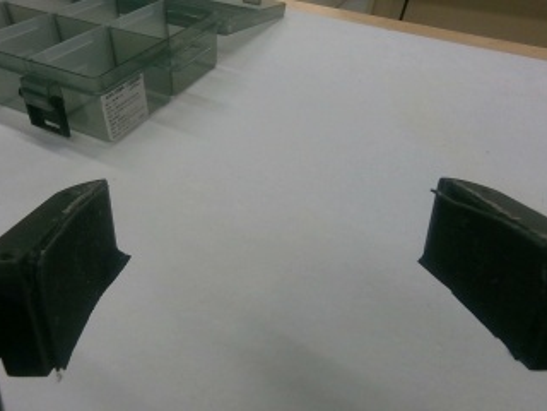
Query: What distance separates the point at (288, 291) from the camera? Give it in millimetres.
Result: It's roughly 153 mm from the lens.
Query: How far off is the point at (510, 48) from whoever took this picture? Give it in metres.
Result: Estimated at 0.410 m.
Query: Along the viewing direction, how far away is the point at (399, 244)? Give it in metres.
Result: It's 0.176 m away.
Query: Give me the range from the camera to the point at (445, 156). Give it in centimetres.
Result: Around 22.7 cm.
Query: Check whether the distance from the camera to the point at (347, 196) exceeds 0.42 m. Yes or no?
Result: No.
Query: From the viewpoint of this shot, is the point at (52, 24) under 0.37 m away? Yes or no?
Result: Yes.
